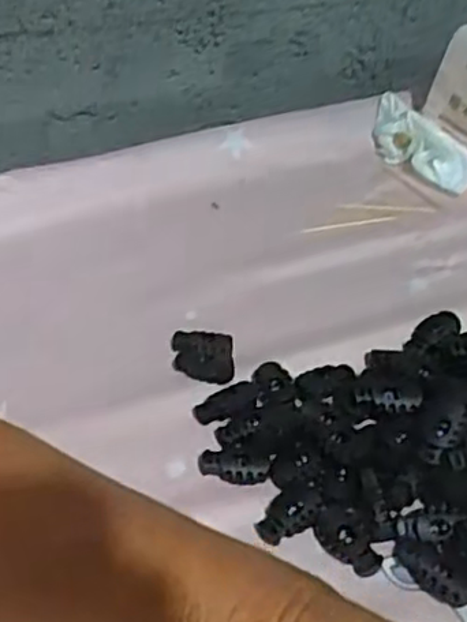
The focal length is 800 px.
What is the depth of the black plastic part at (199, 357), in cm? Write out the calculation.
Edges: (172, 362), (234, 362)
True size ≈ 3.0 cm
Size in pixels = 234 − 172 = 62 px
Depth = focal length × true size / size in pixels = 800 × 3.0 / 62 = 38.7 cm
